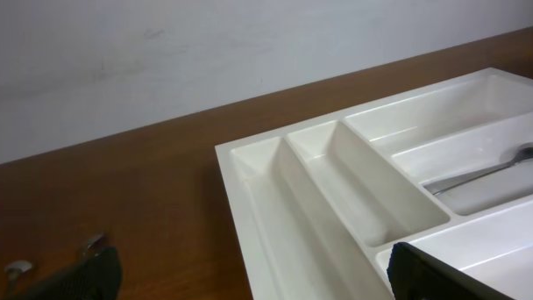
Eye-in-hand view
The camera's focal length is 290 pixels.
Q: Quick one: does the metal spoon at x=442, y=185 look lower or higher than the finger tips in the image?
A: Higher
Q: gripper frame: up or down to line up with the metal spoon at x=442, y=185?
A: Down
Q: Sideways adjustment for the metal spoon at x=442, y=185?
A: Right 20.8 cm
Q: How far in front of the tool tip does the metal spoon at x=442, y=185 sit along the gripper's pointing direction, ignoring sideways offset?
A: 20.1 cm
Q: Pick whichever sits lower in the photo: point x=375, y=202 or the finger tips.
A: The finger tips
